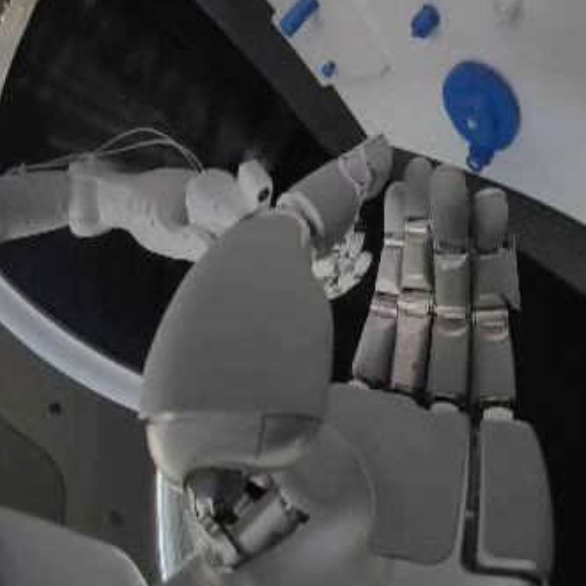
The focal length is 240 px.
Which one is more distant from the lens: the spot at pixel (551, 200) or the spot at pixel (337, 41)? spot at pixel (337, 41)
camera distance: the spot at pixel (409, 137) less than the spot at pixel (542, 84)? no
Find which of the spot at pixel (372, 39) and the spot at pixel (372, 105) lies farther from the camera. spot at pixel (372, 105)
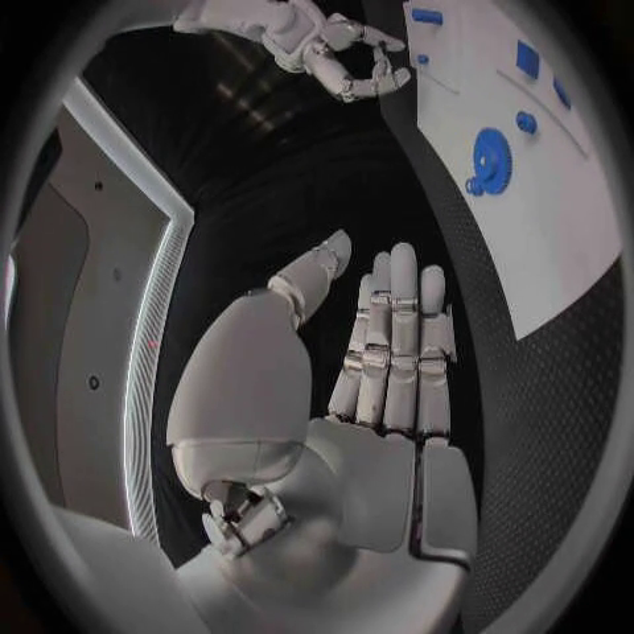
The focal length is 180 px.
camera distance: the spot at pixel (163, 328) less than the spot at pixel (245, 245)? no
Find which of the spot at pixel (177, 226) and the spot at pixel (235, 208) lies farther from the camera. spot at pixel (177, 226)
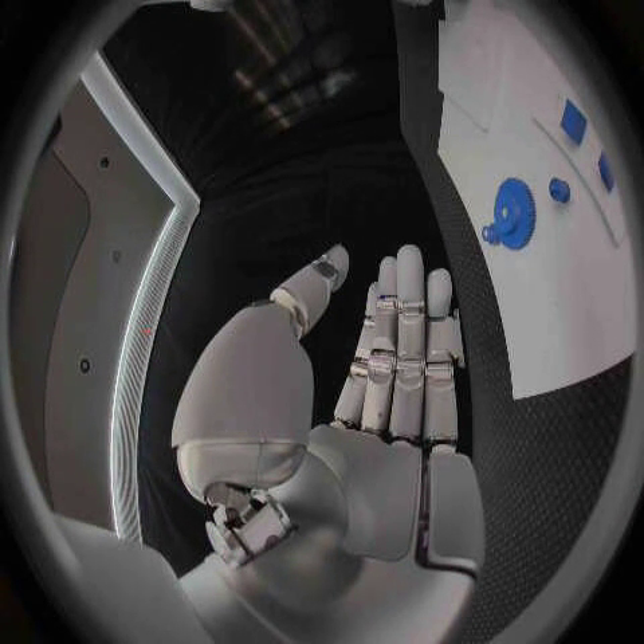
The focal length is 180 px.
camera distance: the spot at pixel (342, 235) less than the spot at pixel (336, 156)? yes
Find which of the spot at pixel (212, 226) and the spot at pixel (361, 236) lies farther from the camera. spot at pixel (212, 226)
